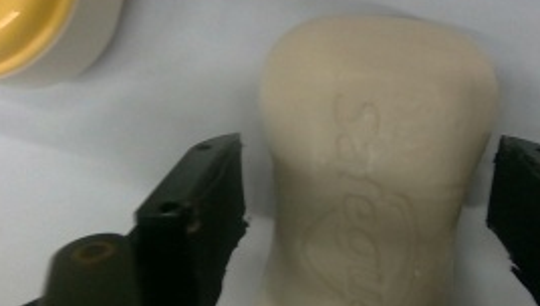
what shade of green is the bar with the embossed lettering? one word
Beige.
What's the length of the vector from the spot at [518, 37] to the soap bar near [377, 198]?
7.2 cm.
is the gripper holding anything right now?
It doesn't look like it, the jaws are open on either side of the soap with gaps showing.
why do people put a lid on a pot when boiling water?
The lid traps heat and steam, so the water boils faster.
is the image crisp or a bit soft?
It's a bit soft and grainy, with blurry edges.
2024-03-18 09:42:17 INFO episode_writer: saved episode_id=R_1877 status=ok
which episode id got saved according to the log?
The saved episode id is R_1877.
How far does the spot at [492, 296] lie from the point of view of this shot?
11.2 cm.
